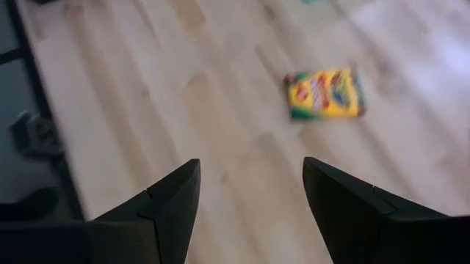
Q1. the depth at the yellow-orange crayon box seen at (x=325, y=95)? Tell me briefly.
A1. Close to 14 in.

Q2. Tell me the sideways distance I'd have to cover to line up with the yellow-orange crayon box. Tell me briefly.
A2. From here, 5 in right.

